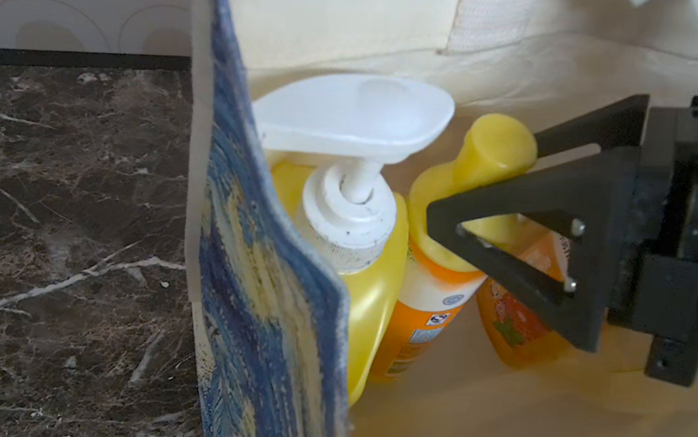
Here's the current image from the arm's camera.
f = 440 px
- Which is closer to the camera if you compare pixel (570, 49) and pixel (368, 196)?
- Looking at pixel (570, 49) and pixel (368, 196), the camera sits closer to pixel (368, 196).
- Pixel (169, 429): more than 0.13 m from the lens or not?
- yep
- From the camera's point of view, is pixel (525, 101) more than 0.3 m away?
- nope
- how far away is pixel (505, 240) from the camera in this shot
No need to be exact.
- Pixel (505, 240) lies at roughly 0.19 m from the camera.
